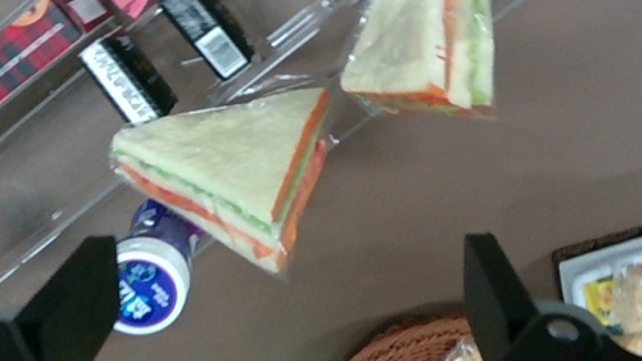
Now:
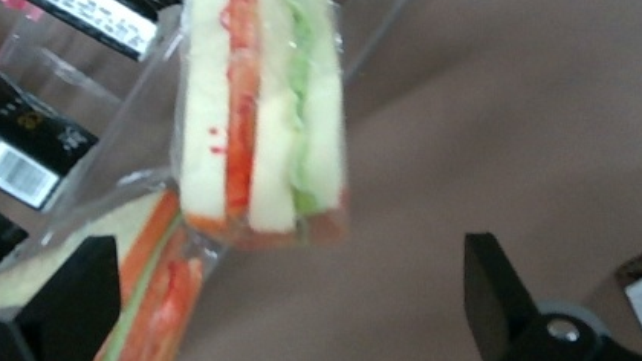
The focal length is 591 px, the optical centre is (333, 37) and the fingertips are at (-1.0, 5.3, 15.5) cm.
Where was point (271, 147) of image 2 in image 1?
[460, 65]
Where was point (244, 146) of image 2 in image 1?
[451, 59]
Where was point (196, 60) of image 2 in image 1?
[429, 8]
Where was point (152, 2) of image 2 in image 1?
out of view
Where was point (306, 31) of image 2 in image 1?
[480, 10]
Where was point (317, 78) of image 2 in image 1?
[485, 37]
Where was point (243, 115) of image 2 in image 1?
[450, 44]
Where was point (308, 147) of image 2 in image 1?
[477, 71]
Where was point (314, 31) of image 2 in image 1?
[484, 11]
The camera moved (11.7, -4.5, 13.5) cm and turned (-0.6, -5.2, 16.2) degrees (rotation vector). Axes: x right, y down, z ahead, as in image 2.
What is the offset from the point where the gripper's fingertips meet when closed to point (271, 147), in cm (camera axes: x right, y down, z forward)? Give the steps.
In image 1: (460, 65)
Lens distortion: small
Without the rotation = (460, 65) rotated by (0.6, 5.2, -16.2) degrees = (519, 14)
Shift in x = 519 - 271 = 248 px
Pixels from centre = 519 - 333 = 186 px
Depth = (focal length · move right - pixels from centre · move ahead) / shift = (591 · 11.7 - 186 · 13.5) / 248 = (6914.7 - 2511) / 248 = 4403.7 / 248 = 17.8 cm
Right of the camera = (x - centre x) · depth / focal length = (271 - 333) · 17.8 / 591 = -1.9 cm
Down from the camera = (y - centre y) · depth / focal length = (147 - 37) · 17.8 / 591 = 3.3 cm
Offset = (right, down, depth) - fingertips = (-1.9, 3.3, 17.8) - (-1.0, 5.3, 15.5) = (-0.9, -2.0, 2.3) cm
Between the fingers? no
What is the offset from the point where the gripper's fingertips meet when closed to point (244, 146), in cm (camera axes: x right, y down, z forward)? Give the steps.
In image 1: (451, 59)
Lens distortion: small
Without the rotation = (451, 59) rotated by (0.6, 5.2, -16.2) degrees = (508, 11)
Shift in x = 508 - 244 = 264 px
Pixels from centre = 508 - 333 = 175 px
Depth = (focal length · move right - pixels from centre · move ahead) / shift = (591 · 11.7 - 175 · 13.5) / 264 = (6914.7 - 2362.5) / 264 = 4552.2 / 264 = 17.2 cm
Right of the camera = (x - centre x) · depth / focal length = (244 - 333) · 17.2 / 591 = -2.6 cm
Down from the camera = (y - centre y) · depth / focal length = (146 - 37) · 17.2 / 591 = 3.2 cm
Offset = (right, down, depth) - fingertips = (-2.6, 3.2, 17.2) - (-1.0, 5.3, 15.5) = (-1.6, -2.1, 1.7) cm
Between the fingers? no
